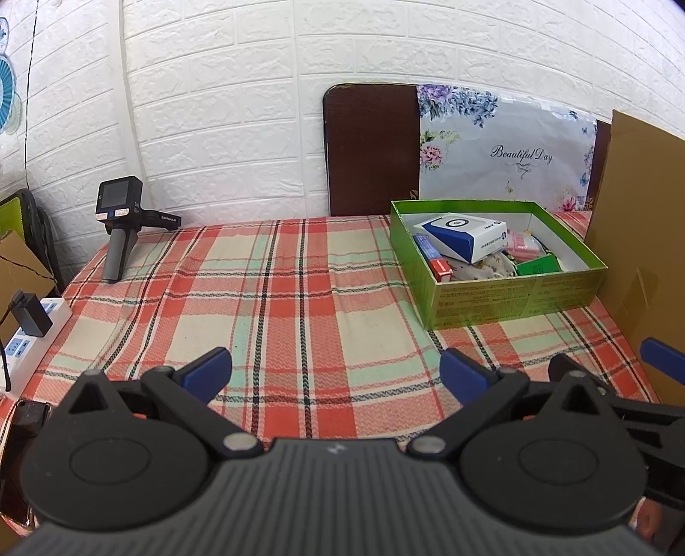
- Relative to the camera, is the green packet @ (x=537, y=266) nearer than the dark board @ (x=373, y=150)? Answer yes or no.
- yes
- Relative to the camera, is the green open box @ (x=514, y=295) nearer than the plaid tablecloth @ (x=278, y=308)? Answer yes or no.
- yes
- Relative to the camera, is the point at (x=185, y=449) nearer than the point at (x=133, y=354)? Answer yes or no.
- yes
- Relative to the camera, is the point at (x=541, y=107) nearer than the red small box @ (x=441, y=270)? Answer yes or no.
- no
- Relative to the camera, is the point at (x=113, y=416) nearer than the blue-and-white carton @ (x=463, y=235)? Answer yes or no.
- yes
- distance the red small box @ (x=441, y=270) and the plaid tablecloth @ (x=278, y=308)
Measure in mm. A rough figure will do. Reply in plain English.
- 195 mm
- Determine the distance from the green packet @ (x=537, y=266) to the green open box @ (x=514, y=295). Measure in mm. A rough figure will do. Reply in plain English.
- roughly 79 mm
